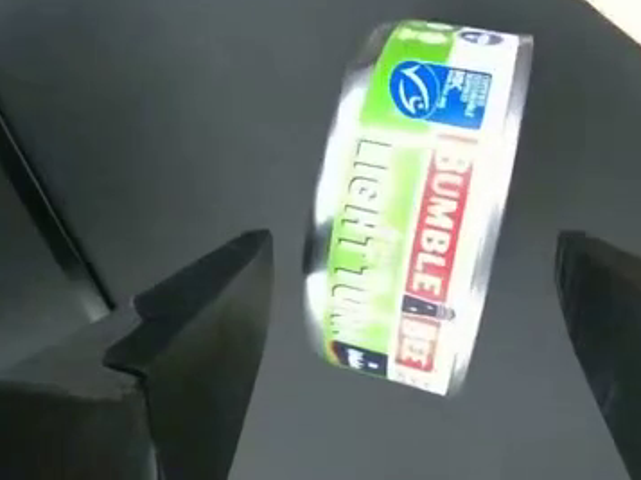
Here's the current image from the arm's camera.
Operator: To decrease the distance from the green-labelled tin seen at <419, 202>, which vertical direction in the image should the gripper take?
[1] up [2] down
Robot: [1] up
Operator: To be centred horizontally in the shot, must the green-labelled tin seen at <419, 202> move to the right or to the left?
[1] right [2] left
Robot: [2] left
